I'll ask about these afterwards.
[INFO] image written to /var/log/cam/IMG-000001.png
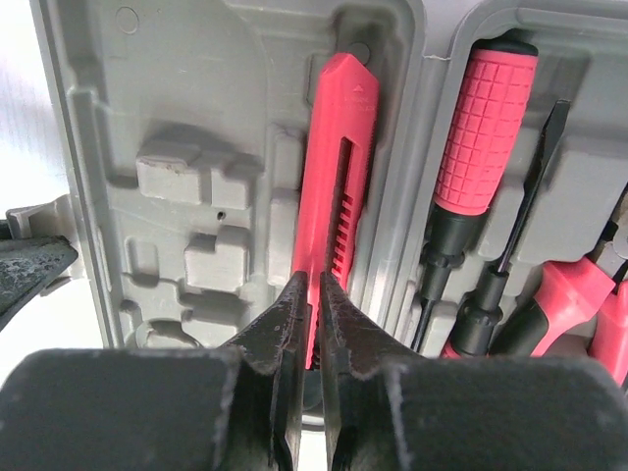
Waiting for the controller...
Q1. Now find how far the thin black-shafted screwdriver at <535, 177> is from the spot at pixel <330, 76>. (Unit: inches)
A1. 3.1 inches

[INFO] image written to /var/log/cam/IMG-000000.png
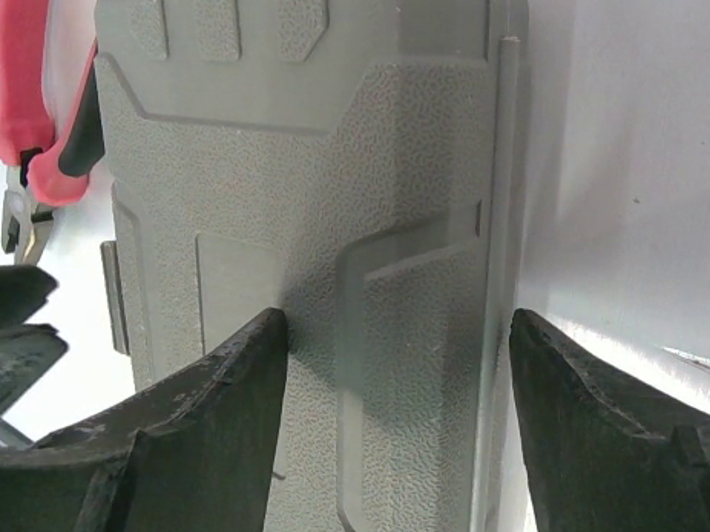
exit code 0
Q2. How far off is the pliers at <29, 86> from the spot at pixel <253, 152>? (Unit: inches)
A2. 7.0 inches

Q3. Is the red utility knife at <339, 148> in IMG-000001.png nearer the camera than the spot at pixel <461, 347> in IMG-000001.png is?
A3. Yep

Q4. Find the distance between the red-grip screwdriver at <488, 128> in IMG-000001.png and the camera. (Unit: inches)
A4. 4.7 inches

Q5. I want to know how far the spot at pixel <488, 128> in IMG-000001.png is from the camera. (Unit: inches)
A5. 4.7 inches

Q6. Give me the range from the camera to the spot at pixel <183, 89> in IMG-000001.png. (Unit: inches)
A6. 5.7 inches

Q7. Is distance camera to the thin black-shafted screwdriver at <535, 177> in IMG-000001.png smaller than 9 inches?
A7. Yep

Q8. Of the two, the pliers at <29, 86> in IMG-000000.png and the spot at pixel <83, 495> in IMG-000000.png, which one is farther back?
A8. The pliers at <29, 86> in IMG-000000.png

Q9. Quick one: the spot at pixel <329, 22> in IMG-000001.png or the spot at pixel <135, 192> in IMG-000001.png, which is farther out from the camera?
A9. The spot at pixel <135, 192> in IMG-000001.png

